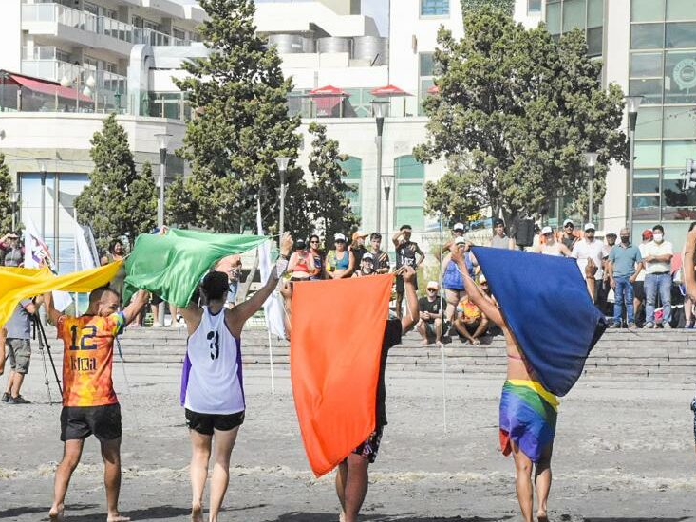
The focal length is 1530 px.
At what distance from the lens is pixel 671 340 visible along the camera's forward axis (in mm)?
23708

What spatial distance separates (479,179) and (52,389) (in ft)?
92.2

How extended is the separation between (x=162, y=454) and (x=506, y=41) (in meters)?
33.5

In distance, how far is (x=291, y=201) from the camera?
49.6 m

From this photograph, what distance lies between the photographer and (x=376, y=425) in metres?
9.97

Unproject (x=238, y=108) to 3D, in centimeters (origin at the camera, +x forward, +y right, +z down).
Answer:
(4809, -342, -477)

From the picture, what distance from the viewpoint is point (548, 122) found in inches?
1828

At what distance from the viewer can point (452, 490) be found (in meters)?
12.1

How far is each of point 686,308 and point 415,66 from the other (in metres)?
54.7

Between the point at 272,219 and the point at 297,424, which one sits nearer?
the point at 297,424

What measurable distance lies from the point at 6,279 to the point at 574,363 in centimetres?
407

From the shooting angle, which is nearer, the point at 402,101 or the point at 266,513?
the point at 266,513

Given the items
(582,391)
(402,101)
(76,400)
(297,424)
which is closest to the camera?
(76,400)

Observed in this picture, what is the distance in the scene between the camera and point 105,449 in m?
10.2

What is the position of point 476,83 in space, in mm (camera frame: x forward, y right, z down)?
(46145, 3866, -5342)

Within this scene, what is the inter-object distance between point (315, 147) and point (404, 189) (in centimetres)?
1021

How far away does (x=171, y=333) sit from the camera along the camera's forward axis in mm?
25806

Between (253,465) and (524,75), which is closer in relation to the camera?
(253,465)

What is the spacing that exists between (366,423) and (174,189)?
3879cm

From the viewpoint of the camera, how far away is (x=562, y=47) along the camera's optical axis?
4796 cm

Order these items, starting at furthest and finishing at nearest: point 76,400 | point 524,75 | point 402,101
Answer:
point 402,101, point 524,75, point 76,400

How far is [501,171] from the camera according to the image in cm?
4681

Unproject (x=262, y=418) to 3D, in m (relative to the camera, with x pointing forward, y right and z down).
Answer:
(17.24, -0.96, 1.77)
